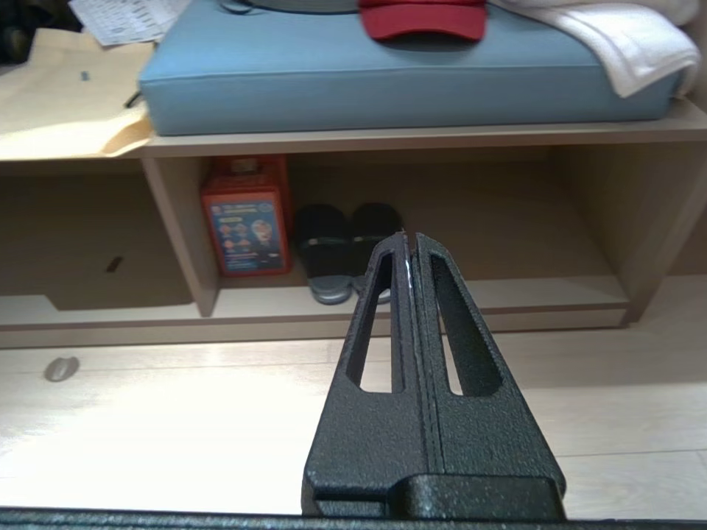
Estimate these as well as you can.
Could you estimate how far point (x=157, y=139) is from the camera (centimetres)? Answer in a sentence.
Relative to the camera, point (x=157, y=139) sits at a depth of 65.6 cm.

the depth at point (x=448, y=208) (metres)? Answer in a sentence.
The depth of point (x=448, y=208) is 1.105 m.

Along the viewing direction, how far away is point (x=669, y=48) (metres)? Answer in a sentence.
The range from the camera to point (x=669, y=48) is 0.597 m.

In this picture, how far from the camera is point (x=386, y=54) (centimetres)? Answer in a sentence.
The camera is separated from point (x=386, y=54) by 62.0 cm.

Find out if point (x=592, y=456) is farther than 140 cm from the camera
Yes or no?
No

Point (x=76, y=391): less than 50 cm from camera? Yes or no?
No

